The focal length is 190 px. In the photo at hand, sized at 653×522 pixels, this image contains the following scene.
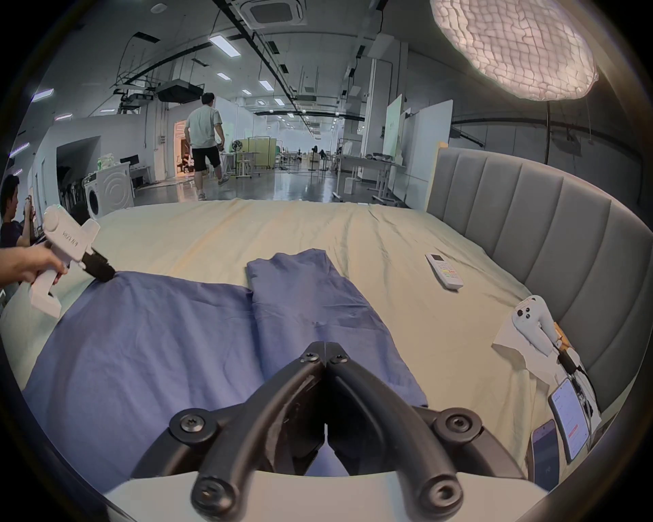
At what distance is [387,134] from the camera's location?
11.236 feet

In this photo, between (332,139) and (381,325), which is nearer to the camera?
(381,325)

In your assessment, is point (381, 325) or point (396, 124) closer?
point (381, 325)

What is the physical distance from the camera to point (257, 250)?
0.409 m

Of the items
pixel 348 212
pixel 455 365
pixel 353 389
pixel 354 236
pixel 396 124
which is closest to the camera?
pixel 353 389

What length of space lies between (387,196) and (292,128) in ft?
15.110

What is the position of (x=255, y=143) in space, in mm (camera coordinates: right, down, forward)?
(-2406, -3967, 5449)

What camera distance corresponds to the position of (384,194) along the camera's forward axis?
3398mm

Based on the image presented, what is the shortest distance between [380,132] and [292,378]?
602.4cm

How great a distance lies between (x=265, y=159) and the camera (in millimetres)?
5731

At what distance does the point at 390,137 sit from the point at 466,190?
3.532m

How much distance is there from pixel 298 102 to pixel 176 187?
507.0 cm

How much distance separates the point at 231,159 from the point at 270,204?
6150mm

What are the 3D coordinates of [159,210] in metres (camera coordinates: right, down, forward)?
(-0.794, -0.243, 0.669)

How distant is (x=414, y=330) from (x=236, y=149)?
663.0 centimetres

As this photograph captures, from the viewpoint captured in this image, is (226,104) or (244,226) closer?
(244,226)

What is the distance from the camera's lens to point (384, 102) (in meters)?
4.116

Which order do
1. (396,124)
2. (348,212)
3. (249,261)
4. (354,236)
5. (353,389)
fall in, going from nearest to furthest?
(353,389)
(249,261)
(354,236)
(348,212)
(396,124)

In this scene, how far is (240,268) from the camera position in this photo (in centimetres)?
34.5

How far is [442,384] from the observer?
176mm

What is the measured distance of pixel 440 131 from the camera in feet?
6.198

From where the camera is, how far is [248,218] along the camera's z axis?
590 mm

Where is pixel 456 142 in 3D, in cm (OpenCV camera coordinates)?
(542.2, -495.1, 584.2)
